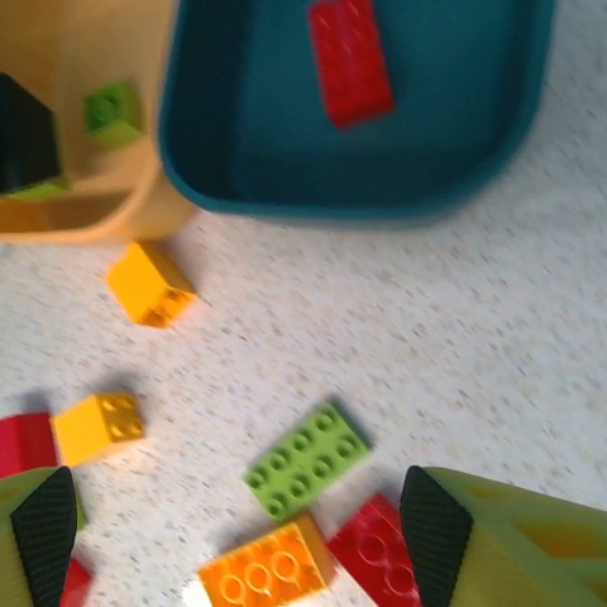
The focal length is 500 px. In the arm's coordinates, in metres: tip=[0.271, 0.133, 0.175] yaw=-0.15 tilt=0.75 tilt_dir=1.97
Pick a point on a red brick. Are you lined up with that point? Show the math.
Red brick: pixel (374, 544)
Going straight down, the gripper lands at: (390, 427)
Gap right in the picture ≈ -0.006 m
Gap up in the picture ≈ -0.049 m
Picture right, in the arm's axes = (cos(yaw), sin(yaw)) = (cos(-0.15), sin(-0.15)) = (0.989, -0.149)
Picture up, in the arm's axes = (-sin(yaw), cos(yaw)) = (0.149, 0.989)
Move = gap right × picture right + gap up × picture up = -0.006 × (0.989, -0.149) + (-0.049) × (0.149, 0.989) = (-0.013, -0.048) m
Target = tip + move = (0.271, 0.133) + (-0.013, -0.048) = (0.258, 0.085) m
Distance to move = √((-0.013)² + (-0.048)²) = 0.050 m
Lined up (within 0.02 m)? 0.050 ≥ 0.02, so no
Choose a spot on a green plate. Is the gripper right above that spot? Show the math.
Green plate: pixel (306, 459)
Going straight down, the gripper lands at: (390, 427)
Gap right in the picture ≈ -0.040 m
Gap up in the picture ≈ -0.015 m
Picture right, in the arm's axes = (cos(yaw), sin(yaw)) = (cos(-0.15), sin(-0.15)) = (0.989, -0.149)
Picture up, in the arm's axes = (-sin(yaw), cos(yaw)) = (0.149, 0.989)
Move = gap right × picture right + gap up × picture up = -0.040 × (0.989, -0.149) + (-0.015) × (0.149, 0.989) = (-0.042, -0.009) m
Target = tip + move = (0.271, 0.133) + (-0.042, -0.009) = (0.229, 0.124) m
Distance to move = √((-0.042)² + (-0.009)²) = 0.043 m
Lined up (within 0.02 m)? 0.043 ≥ 0.02, so no
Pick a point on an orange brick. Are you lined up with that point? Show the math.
Orange brick: pixel (267, 568)
Going straight down, the gripper lands at: (390, 427)
Gap right in the picture ≈ -0.059 m
Gap up in the picture ≈ -0.067 m
Picture right, in the arm's axes = (cos(yaw), sin(yaw)) = (cos(-0.15), sin(-0.15)) = (0.989, -0.149)
Picture up, in the arm's axes = (-sin(yaw), cos(yaw)) = (0.149, 0.989)
Move = gap right × picture right + gap up × picture up = -0.059 × (0.989, -0.149) + (-0.067) × (0.149, 0.989) = (-0.068, -0.057) m
Target = tip + move = (0.271, 0.133) + (-0.068, -0.057) = (0.203, 0.076) m
Distance to move = √((-0.068)² + (-0.057)²) = 0.089 m
Lined up (within 0.02 m)? 0.089 ≥ 0.02, so no
